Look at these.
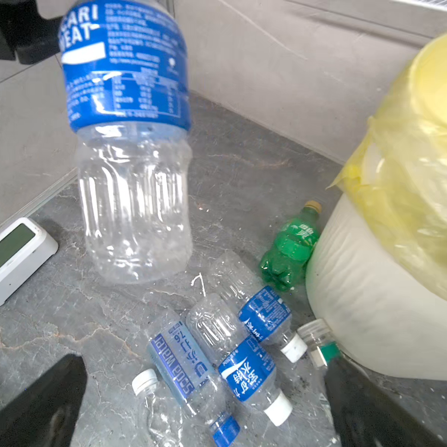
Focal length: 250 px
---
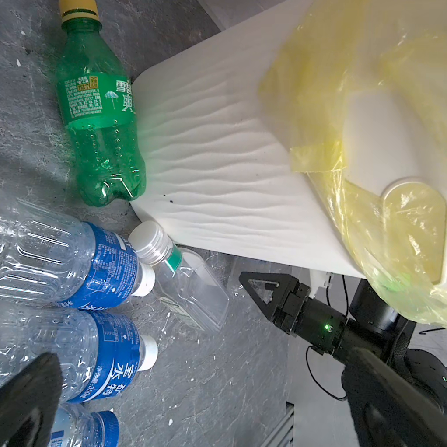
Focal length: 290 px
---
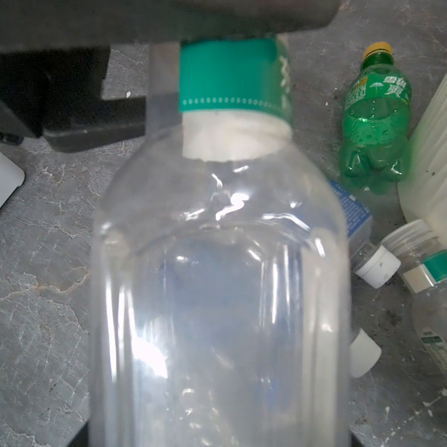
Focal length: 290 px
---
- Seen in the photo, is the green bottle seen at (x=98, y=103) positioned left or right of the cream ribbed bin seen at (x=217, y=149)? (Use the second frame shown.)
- Left.
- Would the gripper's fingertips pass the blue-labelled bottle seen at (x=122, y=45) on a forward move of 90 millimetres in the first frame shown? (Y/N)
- Y.
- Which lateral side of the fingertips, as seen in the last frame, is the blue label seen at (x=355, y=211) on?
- Right.
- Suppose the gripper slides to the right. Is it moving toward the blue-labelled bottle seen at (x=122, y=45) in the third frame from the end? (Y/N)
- N.
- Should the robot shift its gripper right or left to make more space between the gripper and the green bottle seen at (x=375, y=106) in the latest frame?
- Left.
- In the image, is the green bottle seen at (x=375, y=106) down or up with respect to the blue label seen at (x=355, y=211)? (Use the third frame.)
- Up.
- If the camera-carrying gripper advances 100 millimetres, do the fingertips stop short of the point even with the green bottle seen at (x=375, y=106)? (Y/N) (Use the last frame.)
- Y.
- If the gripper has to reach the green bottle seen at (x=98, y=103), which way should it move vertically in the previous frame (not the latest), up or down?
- Up.
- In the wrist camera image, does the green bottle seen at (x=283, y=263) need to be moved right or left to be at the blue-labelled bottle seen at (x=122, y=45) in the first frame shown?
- Left.
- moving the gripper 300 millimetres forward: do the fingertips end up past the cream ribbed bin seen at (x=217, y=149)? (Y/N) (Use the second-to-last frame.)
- Y.
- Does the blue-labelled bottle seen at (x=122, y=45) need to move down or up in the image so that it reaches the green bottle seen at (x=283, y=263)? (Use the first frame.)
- Down.
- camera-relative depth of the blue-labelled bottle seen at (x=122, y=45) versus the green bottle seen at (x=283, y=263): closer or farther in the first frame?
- Closer.
